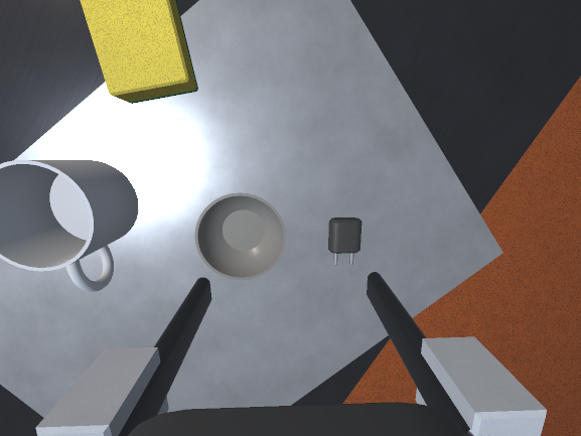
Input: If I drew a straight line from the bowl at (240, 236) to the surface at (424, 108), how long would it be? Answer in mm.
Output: ~250 millimeters.
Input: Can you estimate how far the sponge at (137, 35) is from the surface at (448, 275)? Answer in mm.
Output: ~419 millimeters.
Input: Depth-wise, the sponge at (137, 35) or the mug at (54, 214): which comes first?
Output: The sponge.
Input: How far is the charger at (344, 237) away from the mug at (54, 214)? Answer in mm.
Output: ~312 millimeters.
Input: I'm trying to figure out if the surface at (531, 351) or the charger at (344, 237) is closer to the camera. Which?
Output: The charger at (344, 237).
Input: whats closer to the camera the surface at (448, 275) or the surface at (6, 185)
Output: The surface at (6, 185).
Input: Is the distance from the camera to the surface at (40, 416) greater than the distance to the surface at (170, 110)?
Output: Yes.
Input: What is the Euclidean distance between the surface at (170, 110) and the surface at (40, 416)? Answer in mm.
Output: ~411 millimeters.
